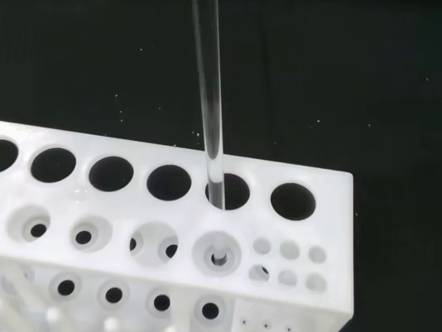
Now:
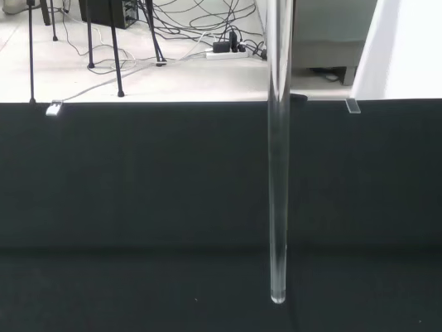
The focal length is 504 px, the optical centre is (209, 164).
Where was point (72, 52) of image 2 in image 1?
out of view
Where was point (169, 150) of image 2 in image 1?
out of view
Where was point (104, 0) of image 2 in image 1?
out of view
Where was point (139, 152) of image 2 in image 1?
out of view
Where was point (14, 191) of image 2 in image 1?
out of view
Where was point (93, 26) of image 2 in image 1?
out of view
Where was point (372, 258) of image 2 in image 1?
[373, 7]
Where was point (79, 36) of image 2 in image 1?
out of view
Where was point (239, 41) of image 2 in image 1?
out of view
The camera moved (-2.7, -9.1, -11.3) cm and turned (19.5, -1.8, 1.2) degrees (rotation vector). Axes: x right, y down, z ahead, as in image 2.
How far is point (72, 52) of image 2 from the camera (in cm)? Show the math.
In image 1: out of view, so can't triangulate
Estimated depth ≈ 266.9 cm
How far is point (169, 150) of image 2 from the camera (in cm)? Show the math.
In image 1: out of view, so can't triangulate
Estimated depth ≈ 74.1 cm
